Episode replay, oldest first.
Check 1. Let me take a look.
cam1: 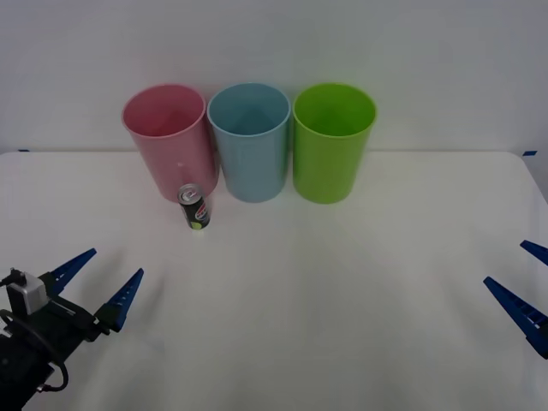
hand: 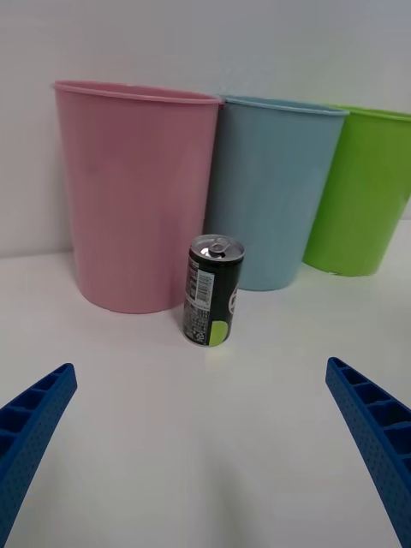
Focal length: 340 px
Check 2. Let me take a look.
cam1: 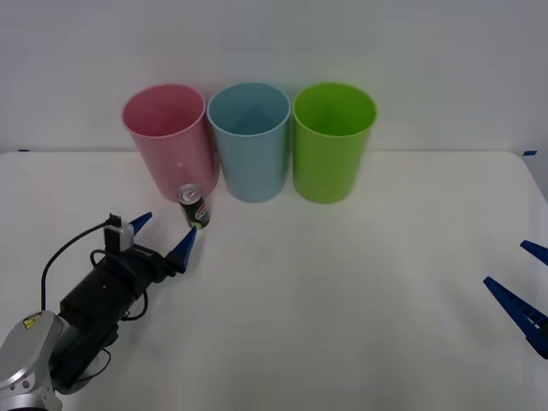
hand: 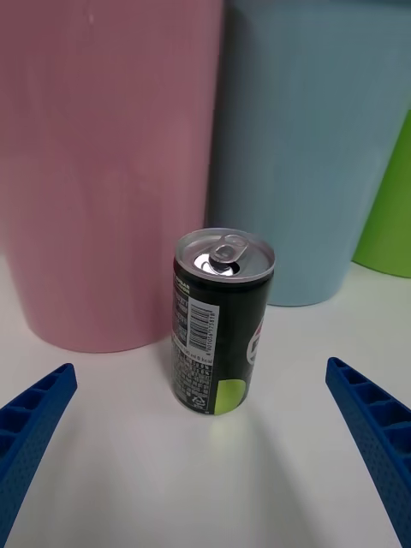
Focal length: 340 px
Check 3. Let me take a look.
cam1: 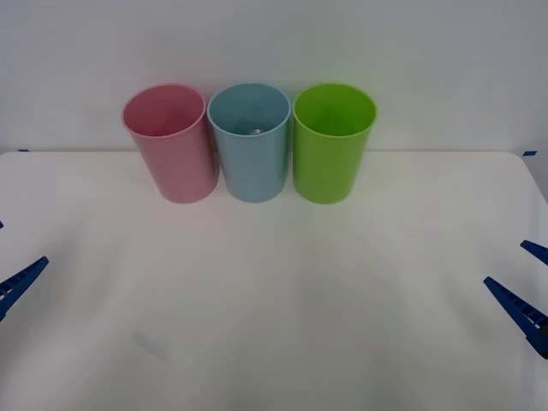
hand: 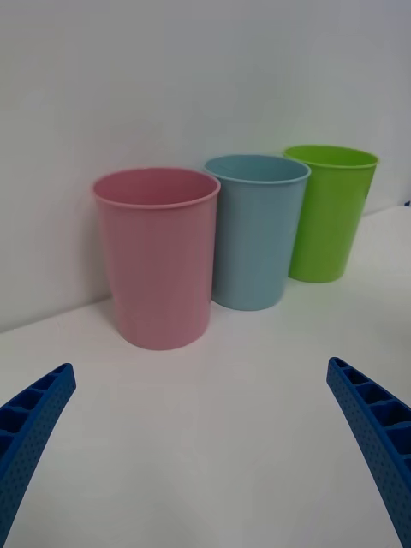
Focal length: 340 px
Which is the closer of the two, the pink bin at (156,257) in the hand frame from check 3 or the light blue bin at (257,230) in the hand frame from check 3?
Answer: the pink bin
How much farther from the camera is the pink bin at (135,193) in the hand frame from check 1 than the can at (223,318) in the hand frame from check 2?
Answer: 147 mm
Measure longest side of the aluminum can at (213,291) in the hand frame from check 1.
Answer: 113 mm
